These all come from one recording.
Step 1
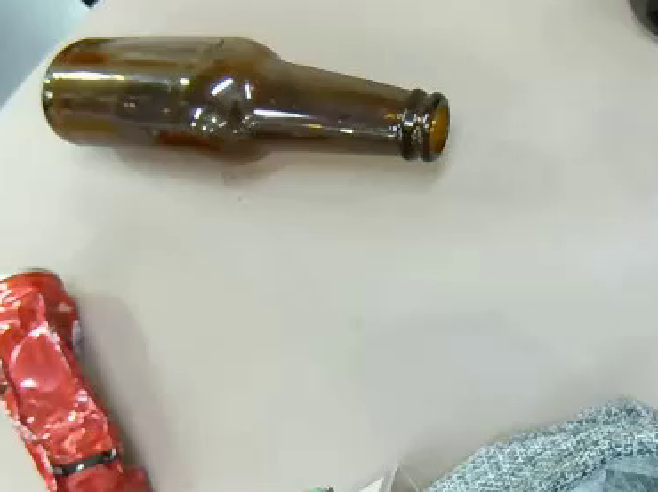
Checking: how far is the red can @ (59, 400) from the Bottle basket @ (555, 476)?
21.5 centimetres
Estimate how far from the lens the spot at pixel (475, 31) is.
26.2 centimetres
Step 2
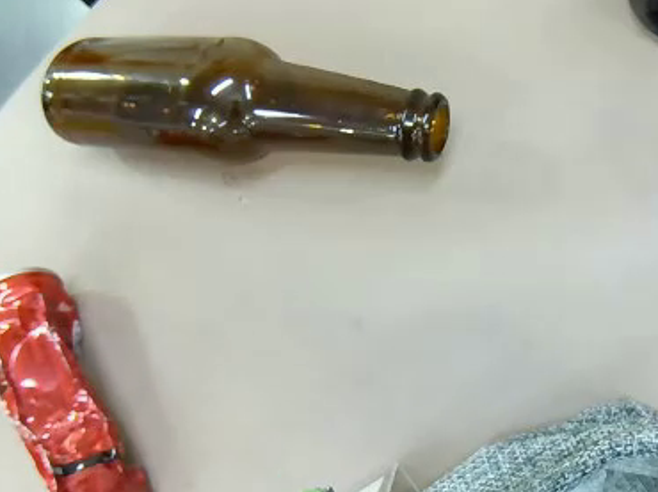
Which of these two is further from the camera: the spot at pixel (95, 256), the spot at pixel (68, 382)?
the spot at pixel (95, 256)
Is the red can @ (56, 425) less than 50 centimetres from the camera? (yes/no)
yes
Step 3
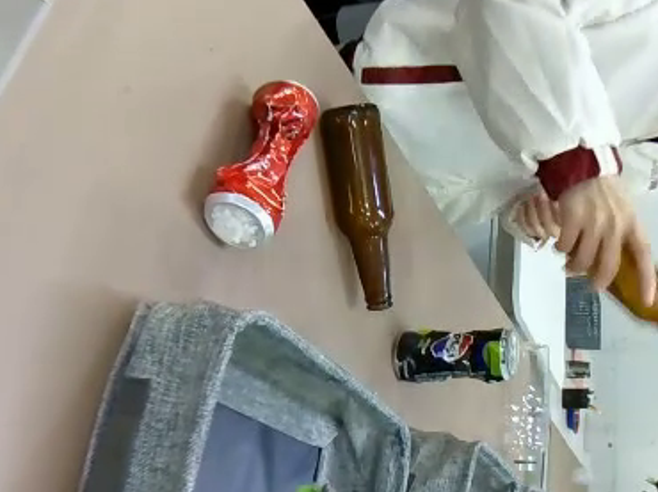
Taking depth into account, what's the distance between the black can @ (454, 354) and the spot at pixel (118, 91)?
44.3 centimetres
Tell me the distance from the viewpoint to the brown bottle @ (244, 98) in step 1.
24.6 centimetres
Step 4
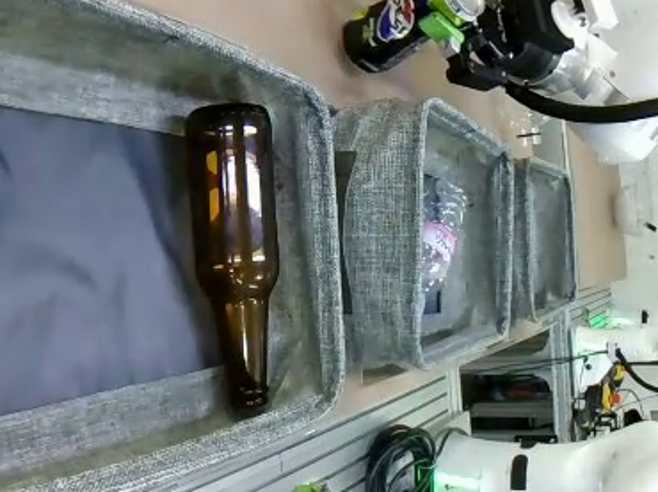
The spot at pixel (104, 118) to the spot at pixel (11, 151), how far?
6.8 centimetres
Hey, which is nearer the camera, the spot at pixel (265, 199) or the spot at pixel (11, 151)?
the spot at pixel (11, 151)
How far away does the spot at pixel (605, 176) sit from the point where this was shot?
233.6 centimetres
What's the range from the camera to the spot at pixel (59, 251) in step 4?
33.4 centimetres
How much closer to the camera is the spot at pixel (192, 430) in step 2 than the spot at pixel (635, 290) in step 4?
286.8 centimetres
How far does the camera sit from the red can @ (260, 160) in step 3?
44.5 centimetres
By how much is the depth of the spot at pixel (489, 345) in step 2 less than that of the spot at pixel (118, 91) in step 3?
14.4 centimetres
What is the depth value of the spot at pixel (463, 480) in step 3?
56.5 centimetres
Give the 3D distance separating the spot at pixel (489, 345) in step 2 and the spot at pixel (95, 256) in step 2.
20.0 centimetres
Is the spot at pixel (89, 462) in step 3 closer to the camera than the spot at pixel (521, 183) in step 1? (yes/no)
no
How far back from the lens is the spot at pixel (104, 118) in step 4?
36.3 centimetres
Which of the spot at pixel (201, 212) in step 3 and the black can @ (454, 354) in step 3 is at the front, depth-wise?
the spot at pixel (201, 212) in step 3
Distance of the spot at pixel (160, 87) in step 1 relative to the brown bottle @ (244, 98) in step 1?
3.9 centimetres
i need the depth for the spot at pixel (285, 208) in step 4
45.0 centimetres
